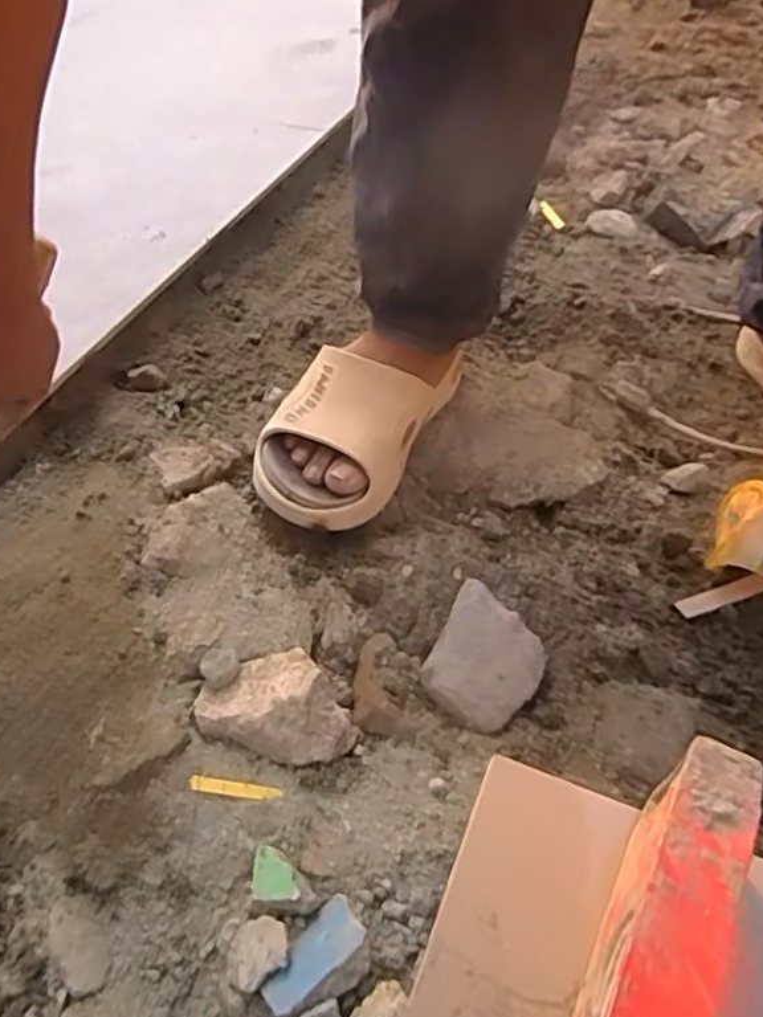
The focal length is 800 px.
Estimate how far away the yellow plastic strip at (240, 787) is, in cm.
47.5
